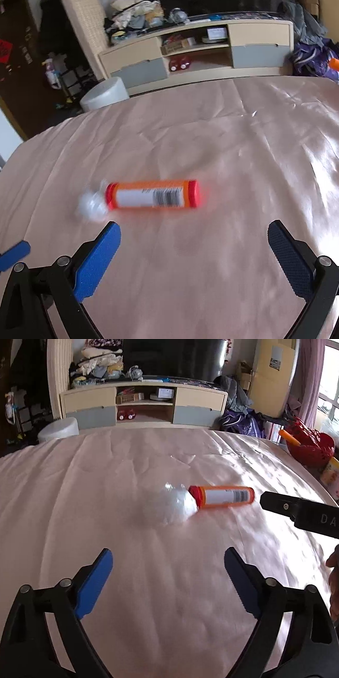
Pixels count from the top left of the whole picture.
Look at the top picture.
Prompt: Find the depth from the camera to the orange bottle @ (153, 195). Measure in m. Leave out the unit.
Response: 0.172

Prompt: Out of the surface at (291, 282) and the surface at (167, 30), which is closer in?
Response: surface at (291, 282)

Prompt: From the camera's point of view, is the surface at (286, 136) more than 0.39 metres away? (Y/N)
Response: N

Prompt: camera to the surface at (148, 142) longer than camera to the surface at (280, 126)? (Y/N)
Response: Y

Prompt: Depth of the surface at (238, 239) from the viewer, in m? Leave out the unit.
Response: 0.141

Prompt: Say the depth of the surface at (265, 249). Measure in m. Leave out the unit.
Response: 0.126

